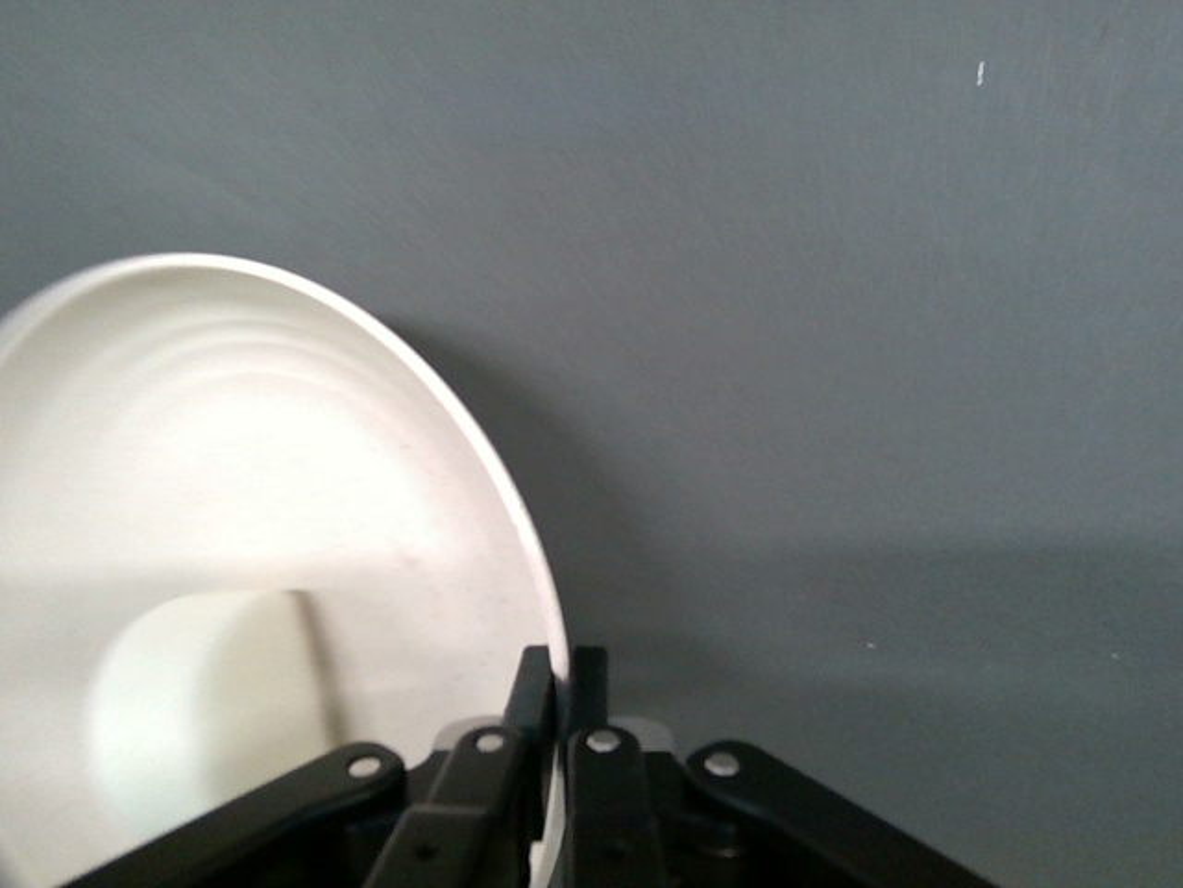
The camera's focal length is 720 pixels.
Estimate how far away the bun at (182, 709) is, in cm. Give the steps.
Actual size ≈ 6.9 cm
Edge pixels: (89, 754), (316, 645)
Apparent size = sqrt((316 - 89)^2 + (754 - 645)^2) = 252 px
Distance from the camera = focal length * actual size / apparent size = 720 * 6.9 / 252 = 19.7 cm
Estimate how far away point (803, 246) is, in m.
0.195
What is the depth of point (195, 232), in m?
0.204
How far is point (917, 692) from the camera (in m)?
0.208
